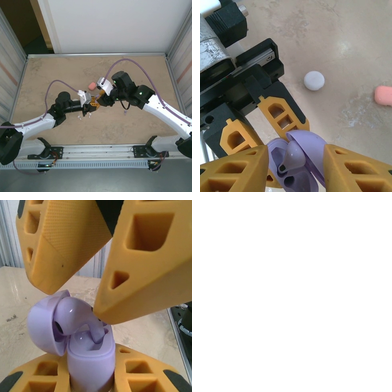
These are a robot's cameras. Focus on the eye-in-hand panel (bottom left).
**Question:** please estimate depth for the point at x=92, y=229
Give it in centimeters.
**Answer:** 8.9 cm

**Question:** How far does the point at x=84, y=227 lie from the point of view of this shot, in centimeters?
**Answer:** 8.3 cm

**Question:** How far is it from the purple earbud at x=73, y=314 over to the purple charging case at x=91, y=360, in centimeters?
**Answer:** 1.8 cm

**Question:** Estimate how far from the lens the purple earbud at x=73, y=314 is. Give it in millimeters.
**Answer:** 60 mm

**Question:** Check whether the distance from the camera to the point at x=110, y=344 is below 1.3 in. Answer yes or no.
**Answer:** no

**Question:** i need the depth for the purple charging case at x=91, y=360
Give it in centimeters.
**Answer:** 5.5 cm

